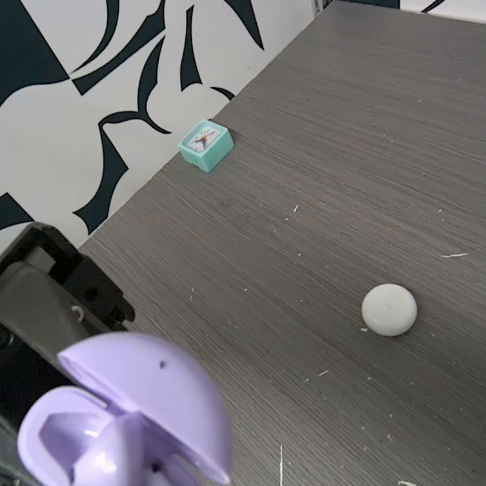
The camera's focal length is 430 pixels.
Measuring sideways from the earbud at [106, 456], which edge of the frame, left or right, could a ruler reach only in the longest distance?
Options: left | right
right
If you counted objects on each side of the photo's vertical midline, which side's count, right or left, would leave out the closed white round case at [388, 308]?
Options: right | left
left
